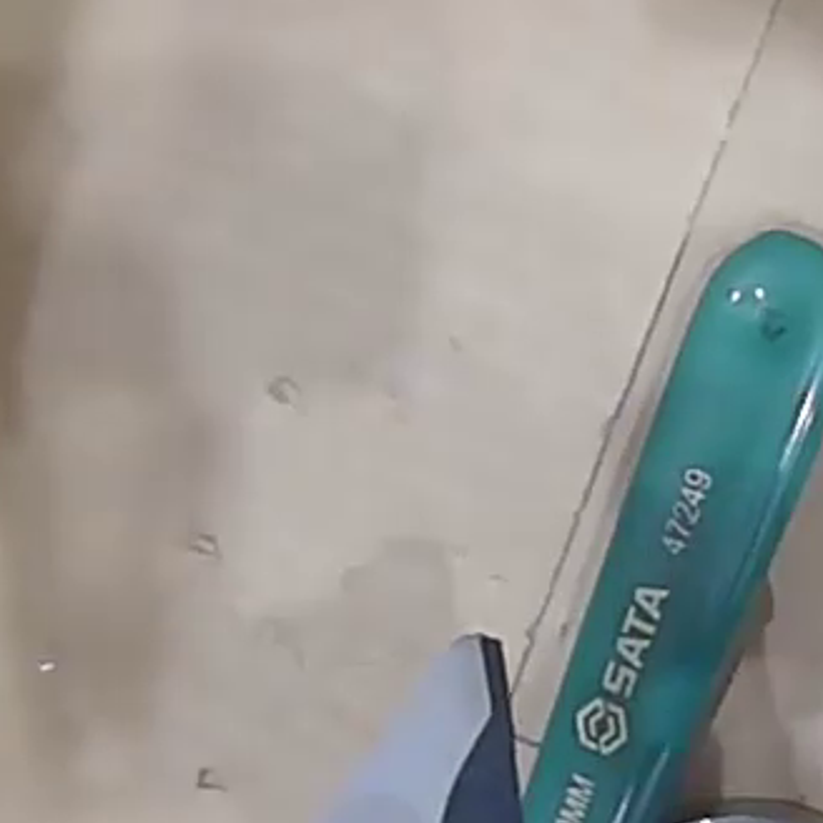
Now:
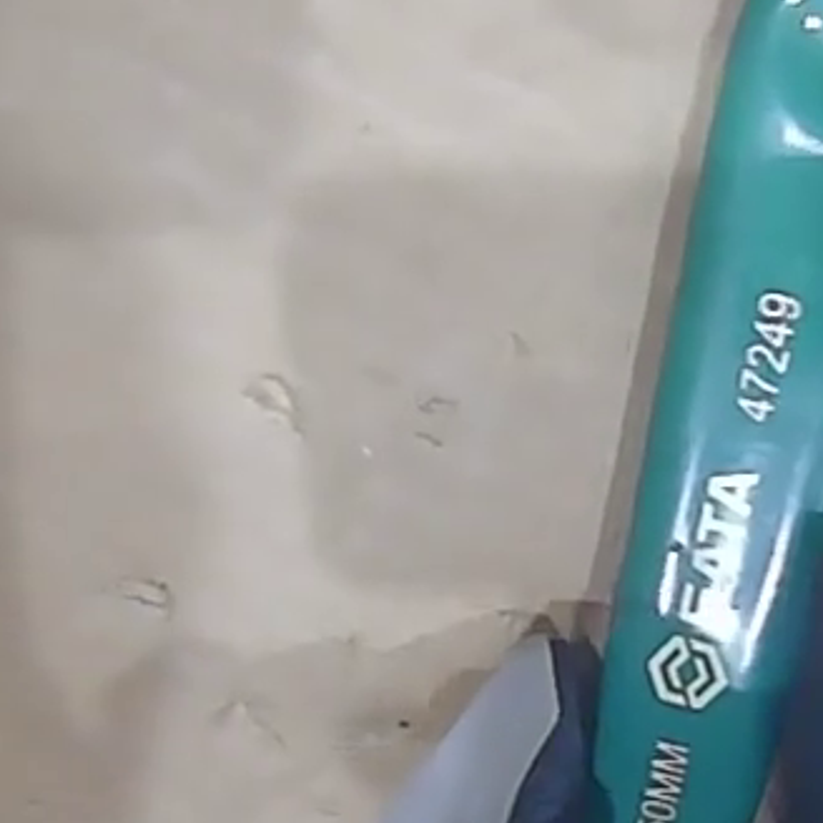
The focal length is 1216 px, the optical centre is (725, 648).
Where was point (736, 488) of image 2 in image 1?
moved
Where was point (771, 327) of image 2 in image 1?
moved
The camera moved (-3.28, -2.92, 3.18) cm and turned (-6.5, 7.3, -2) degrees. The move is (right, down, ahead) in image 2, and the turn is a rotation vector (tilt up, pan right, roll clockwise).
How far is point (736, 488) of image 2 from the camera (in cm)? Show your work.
Match in image 1: it moved, so can't triangulate
Depth by eye ~ 10.8 cm
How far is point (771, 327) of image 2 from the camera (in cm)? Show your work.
Match in image 1: it moved, so can't triangulate
Depth by eye ~ 10.6 cm
